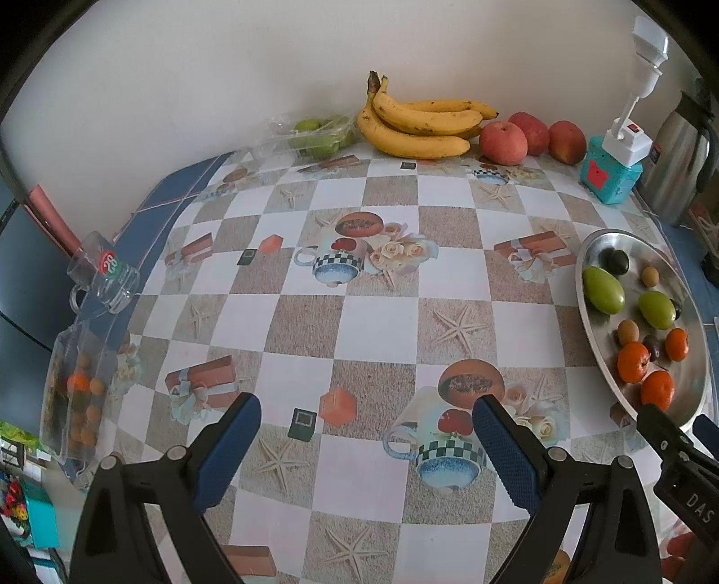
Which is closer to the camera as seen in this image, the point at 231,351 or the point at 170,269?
the point at 231,351

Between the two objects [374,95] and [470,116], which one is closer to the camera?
[470,116]

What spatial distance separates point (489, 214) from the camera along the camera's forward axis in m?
0.275

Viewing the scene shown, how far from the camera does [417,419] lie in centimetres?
19.1

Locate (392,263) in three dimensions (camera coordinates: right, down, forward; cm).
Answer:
(2.7, -5.2, 26.3)

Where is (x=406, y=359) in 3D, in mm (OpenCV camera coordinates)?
(33, 34, 215)

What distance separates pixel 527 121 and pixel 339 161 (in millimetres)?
315

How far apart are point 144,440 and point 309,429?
0.200 m

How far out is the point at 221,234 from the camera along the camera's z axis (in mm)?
326

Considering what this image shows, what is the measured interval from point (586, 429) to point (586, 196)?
32.8 cm

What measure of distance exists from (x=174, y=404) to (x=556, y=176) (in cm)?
57.7

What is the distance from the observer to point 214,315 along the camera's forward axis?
0.870ft

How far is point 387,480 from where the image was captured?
17.2cm

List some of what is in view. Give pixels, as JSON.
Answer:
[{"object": "glass mug", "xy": [106, 274]}]

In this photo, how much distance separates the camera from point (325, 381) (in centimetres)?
21.5

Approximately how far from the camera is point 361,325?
0.235 metres

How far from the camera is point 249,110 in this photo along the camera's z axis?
40.5 cm

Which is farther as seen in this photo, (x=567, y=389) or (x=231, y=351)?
(x=231, y=351)
